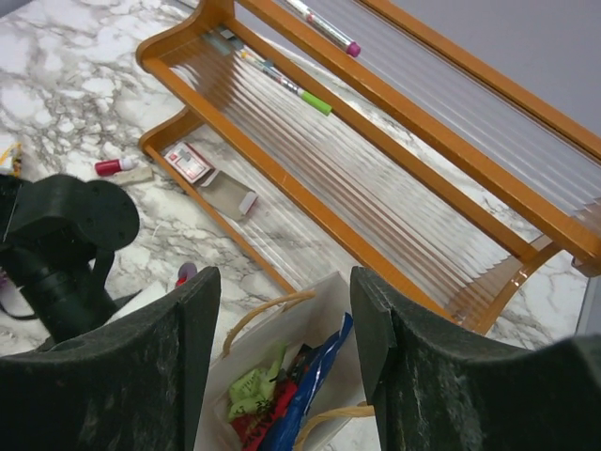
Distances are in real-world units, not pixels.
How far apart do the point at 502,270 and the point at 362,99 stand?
41.8 cm

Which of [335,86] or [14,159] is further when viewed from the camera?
[335,86]

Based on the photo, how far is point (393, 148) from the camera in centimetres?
41.7

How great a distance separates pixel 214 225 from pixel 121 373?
47.5cm

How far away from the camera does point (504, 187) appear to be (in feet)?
0.794

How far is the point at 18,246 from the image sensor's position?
0.272m

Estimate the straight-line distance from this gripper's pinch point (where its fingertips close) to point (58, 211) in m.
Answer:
0.187

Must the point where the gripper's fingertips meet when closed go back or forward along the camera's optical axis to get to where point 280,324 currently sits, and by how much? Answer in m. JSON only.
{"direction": "forward", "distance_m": 0.168}

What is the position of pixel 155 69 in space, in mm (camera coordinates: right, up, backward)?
(-176, 190, -441)

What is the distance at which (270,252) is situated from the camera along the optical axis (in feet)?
1.704

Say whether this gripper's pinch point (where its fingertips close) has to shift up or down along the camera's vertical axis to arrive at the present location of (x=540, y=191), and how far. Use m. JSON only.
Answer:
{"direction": "up", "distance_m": 0.043}

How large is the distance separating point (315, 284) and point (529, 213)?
157 millimetres

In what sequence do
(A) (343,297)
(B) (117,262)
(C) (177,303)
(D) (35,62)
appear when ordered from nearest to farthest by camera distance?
(C) (177,303) → (A) (343,297) → (B) (117,262) → (D) (35,62)

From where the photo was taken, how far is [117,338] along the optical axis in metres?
0.078

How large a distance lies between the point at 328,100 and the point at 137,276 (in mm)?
332

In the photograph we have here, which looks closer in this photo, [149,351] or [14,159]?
[149,351]

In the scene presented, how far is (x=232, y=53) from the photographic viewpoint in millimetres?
475

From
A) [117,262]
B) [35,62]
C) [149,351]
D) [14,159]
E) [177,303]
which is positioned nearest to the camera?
[149,351]

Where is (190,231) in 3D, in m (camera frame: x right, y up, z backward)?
(-0.158, -0.006, -0.522)

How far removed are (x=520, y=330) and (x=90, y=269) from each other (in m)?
0.529

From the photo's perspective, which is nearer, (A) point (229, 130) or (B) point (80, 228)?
(B) point (80, 228)

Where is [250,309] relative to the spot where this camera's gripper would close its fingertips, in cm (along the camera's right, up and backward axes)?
(-6.1, -8.8, -33.1)

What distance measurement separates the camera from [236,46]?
479mm

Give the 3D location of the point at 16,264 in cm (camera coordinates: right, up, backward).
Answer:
(-22.3, -2.9, -28.5)

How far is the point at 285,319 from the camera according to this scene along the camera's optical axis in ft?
1.034

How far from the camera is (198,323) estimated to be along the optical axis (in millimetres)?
114

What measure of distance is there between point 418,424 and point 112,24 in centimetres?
85.5
